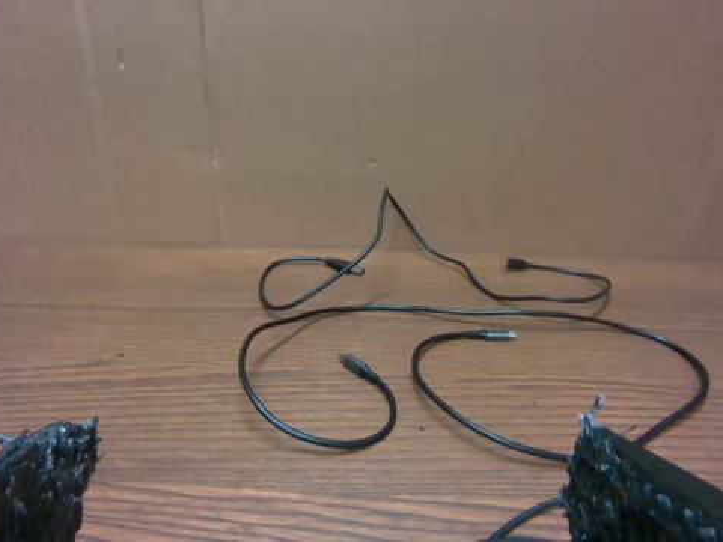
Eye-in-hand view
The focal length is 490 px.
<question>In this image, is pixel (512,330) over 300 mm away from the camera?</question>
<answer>Yep.</answer>
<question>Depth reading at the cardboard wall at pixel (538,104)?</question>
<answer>557 mm.</answer>
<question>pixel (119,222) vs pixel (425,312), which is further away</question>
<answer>Pixel (119,222) is farther.</answer>
